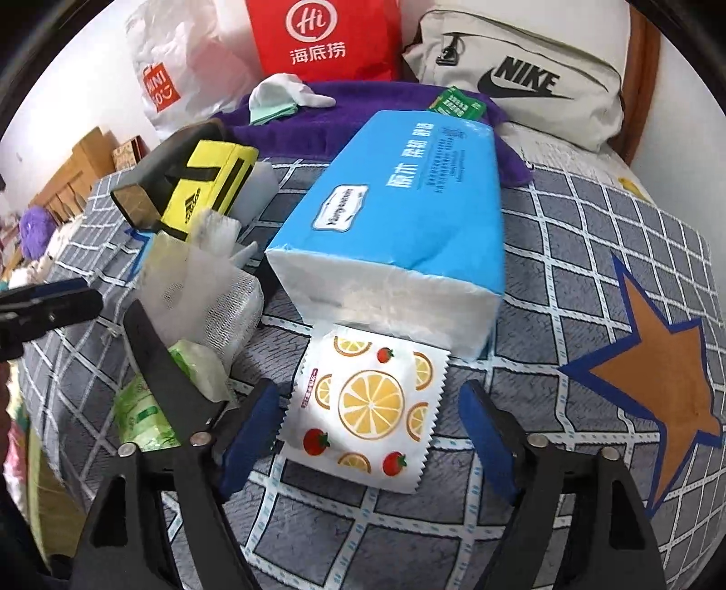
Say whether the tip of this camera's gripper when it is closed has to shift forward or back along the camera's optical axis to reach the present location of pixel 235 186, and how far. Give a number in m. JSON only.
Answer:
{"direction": "forward", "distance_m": 0.020}

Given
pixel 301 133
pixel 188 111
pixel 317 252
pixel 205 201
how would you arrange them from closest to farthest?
1. pixel 317 252
2. pixel 205 201
3. pixel 301 133
4. pixel 188 111

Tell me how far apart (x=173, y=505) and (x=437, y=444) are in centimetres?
13.7

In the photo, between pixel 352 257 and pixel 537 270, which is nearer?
pixel 352 257

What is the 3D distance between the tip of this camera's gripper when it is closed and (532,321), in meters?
0.09

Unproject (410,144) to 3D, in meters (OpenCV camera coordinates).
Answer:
(0.021, -0.085, 0.125)

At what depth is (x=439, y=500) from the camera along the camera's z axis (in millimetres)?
86

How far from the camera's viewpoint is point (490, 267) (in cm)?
8.5

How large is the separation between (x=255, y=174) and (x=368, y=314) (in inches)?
5.82

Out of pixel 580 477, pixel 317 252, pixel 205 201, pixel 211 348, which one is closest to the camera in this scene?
pixel 580 477

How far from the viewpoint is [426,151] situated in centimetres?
12.0

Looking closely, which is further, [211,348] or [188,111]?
[188,111]

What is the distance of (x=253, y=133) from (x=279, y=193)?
0.09 meters

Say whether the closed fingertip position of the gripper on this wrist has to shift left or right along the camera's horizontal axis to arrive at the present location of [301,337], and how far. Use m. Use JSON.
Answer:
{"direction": "left", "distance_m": 0.035}

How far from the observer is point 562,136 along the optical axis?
0.888 feet

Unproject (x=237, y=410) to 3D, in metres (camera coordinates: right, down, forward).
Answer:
(-0.045, 0.035, 0.084)

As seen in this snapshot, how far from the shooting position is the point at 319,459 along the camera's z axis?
0.10 m

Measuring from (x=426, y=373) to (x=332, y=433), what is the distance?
46 mm

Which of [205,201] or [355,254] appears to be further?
[205,201]

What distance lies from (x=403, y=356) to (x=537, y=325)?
76 millimetres

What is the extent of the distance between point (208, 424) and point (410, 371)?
8.3 cm

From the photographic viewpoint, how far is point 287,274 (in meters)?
0.11

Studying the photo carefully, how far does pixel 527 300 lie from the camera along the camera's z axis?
0.14 m

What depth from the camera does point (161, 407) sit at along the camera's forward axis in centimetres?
8.5

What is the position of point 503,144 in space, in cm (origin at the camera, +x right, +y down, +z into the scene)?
(11.5, -14.2, 18.9)

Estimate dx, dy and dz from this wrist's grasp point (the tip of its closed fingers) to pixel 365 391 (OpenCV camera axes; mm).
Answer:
(-2, -3, -18)

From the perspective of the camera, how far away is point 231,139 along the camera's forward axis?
0.764ft
